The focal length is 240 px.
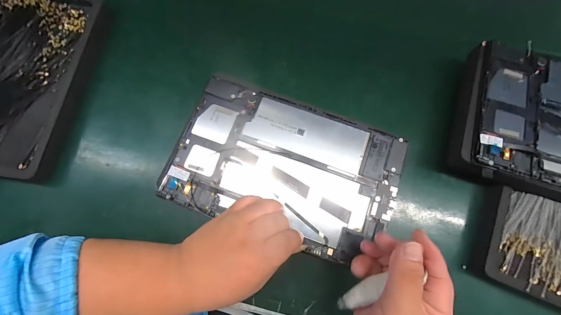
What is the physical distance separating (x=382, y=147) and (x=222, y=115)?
0.183 metres

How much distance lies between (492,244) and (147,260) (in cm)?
33.7

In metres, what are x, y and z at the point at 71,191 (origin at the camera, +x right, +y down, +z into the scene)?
(-0.242, 0.039, 0.279)

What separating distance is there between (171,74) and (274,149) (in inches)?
7.18

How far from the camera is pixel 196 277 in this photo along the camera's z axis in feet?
0.622

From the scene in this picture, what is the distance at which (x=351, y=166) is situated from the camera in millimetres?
268

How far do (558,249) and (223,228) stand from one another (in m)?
0.339

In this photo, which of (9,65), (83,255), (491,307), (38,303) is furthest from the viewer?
(9,65)

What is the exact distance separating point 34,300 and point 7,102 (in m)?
0.261

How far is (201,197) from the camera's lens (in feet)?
0.839

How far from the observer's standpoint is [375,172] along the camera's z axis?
10.32 inches

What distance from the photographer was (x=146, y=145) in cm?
29.8

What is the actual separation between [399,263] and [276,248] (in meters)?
0.094

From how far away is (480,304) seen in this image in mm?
258

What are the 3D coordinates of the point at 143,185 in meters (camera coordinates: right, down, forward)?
(-0.161, 0.032, 0.283)

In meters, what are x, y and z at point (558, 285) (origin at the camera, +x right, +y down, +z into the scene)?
(0.287, 0.132, 0.250)

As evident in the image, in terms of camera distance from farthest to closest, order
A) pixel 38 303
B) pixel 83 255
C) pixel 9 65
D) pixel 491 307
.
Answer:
1. pixel 9 65
2. pixel 491 307
3. pixel 83 255
4. pixel 38 303

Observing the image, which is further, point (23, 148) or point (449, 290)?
point (23, 148)

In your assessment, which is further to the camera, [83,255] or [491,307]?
[491,307]

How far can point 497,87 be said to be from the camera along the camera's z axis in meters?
0.264

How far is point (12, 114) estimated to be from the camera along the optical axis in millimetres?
285

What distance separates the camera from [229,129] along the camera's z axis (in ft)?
0.901

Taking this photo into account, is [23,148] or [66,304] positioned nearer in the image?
[66,304]
